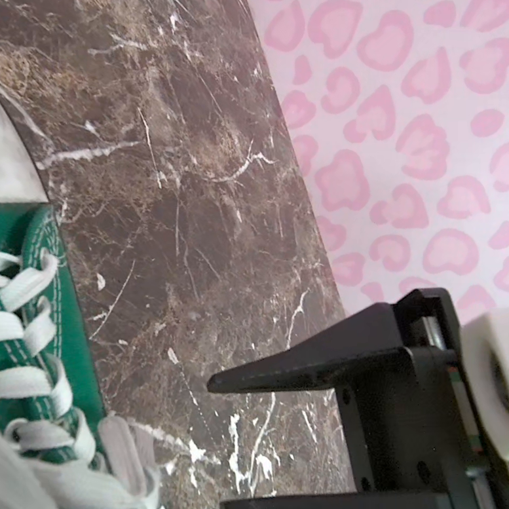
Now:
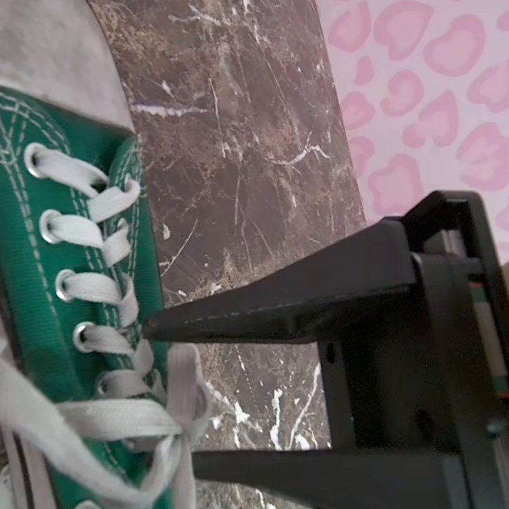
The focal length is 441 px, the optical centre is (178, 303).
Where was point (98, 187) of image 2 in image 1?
[9, 272]
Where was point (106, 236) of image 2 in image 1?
[26, 322]
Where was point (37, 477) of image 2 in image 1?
out of view
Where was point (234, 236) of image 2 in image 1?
[176, 268]
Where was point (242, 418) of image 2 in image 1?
[198, 456]
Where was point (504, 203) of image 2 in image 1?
[444, 191]
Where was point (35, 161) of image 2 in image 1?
out of view
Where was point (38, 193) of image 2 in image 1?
out of view
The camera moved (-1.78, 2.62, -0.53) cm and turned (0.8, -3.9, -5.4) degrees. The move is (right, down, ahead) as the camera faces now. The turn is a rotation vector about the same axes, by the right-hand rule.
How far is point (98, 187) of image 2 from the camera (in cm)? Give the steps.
Same point in image 1: (9, 272)
Lens distortion: small, but non-square pixels can throw off triangulation
Depth by eye ≈ 14.9 cm
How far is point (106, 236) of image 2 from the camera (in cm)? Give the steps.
Same point in image 1: (26, 322)
Lens distortion: small
Without the rotation = (26, 322) rotated by (-0.8, 3.9, 5.4) degrees = (57, 315)
Disparity in y = 315 - 236 = 79 px
Pixels from centre = 315 - 303 = 12 px
Depth = (focal length * move down - pixels from centre * move ahead) / disparity = (441 * 2.62 - 12 * (-0.53)) / 79 = (1155.42 - (-6.36)) / 79 = 1161.78 / 79 = 14.7 cm
